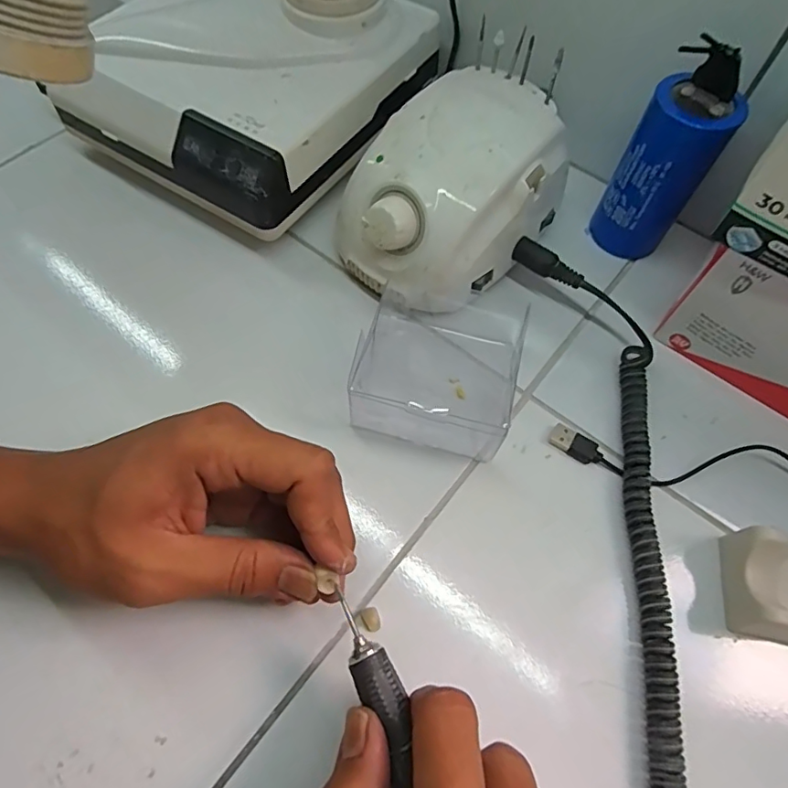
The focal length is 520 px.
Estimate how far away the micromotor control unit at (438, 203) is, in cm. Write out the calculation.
Endpoints: (534, 85), (378, 293)
True span ≈ 16.4 cm
Span in the image = √((534 − 378)² + (293 − 85)²) = 260 px
Depth = focal length × true span ÷ span in the image = 520 × 16.4 ÷ 260 = 32.8 cm
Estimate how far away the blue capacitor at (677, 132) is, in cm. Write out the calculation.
Endpoints: (733, 48), (610, 254)
True span ≈ 14.7 cm
Span in the image = √((733 − 610)² + (254 − 48)²) = 240 px
Depth = focal length × true span ÷ span in the image = 520 × 14.7 ÷ 240 = 31.9 cm
